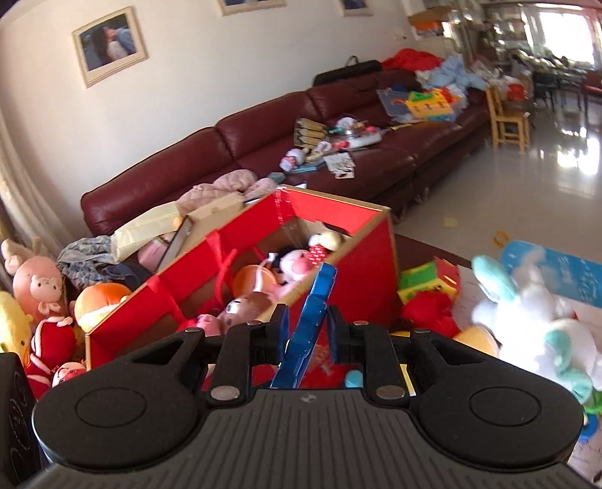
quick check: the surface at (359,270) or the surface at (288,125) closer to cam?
the surface at (359,270)
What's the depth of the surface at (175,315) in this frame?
48.4 cm
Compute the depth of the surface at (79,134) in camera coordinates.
117.7 cm
